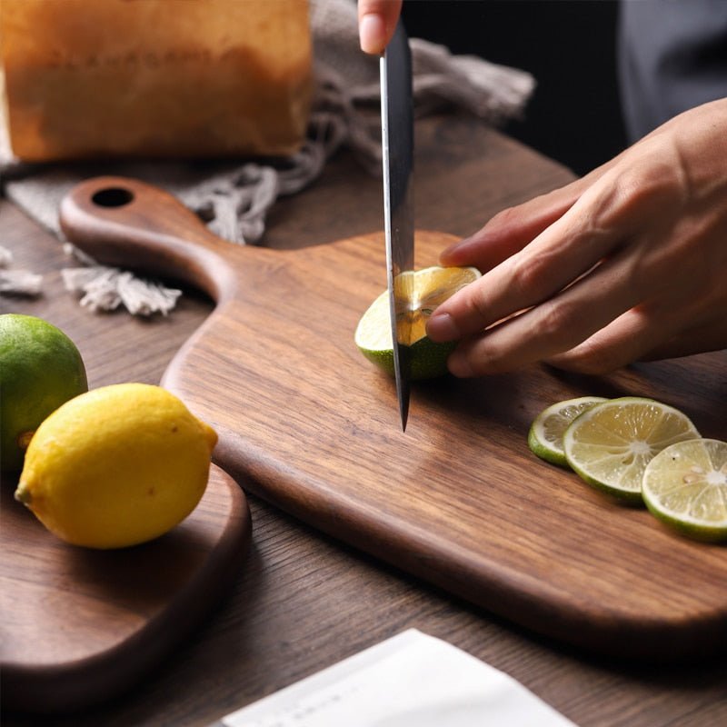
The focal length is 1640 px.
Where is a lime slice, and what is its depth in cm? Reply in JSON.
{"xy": [622, 442], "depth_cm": 70.2}
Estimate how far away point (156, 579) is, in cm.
64.9
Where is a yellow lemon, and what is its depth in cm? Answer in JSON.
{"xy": [117, 465], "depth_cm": 62.8}
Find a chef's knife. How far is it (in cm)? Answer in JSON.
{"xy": [398, 198], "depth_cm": 71.3}
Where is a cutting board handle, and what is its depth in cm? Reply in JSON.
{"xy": [146, 233], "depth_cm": 88.6}
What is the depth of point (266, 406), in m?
0.750
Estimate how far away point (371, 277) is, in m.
0.849
